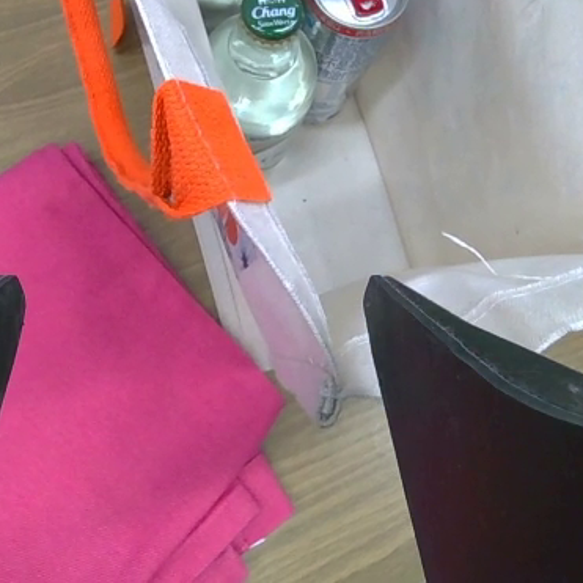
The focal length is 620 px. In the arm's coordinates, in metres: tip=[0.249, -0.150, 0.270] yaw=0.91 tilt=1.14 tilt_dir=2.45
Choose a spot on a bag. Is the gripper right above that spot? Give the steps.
Bag: pixel (516, 167)
Spot straight below the gripper: (187, 343)
Offset right in the picture: about 0.147 m
Offset up in the picture: about 0.070 m
Picture right, in the arm's axes = (cos(yaw), sin(yaw)) = (cos(0.91), sin(0.91)) = (0.614, 0.790)
Picture up, in the arm's axes = (-sin(yaw), cos(yaw)) = (-0.790, 0.614)
Move = offset right * picture right + offset up * picture up = 0.147 * (0.614, 0.790) + 0.070 * (-0.790, 0.614) = (0.035, 0.159) m
Goal = tip + move = (0.249, -0.150) + (0.035, 0.159) = (0.284, 0.009) m
Length of the move = sqrt(0.035^2 + 0.159^2) = 0.163 m
Lined up (within 0.02 m)? 0.163 >= 0.02, so no
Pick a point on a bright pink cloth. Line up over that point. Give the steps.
Bright pink cloth: pixel (128, 473)
Spot straight below the gripper: (187, 343)
Offset right in the picture: about -0.034 m
Offset up in the picture: about -0.074 m
Picture right, in the arm's axes = (cos(yaw), sin(yaw)) = (cos(0.91), sin(0.91)) = (0.614, 0.790)
Picture up, in the arm's axes = (-sin(yaw), cos(yaw)) = (-0.790, 0.614)
Move = offset right * picture right + offset up * picture up = -0.034 * (0.614, 0.790) + (-0.074) * (-0.790, 0.614) = (0.038, -0.072) m
Goal = tip + move = (0.249, -0.150) + (0.038, -0.072) = (0.287, -0.222) m
Length of the move = sqrt(0.038^2 + (-0.072)^2) = 0.081 m
Lined up before the move (within 0.02 m)? 0.081 >= 0.02, so no
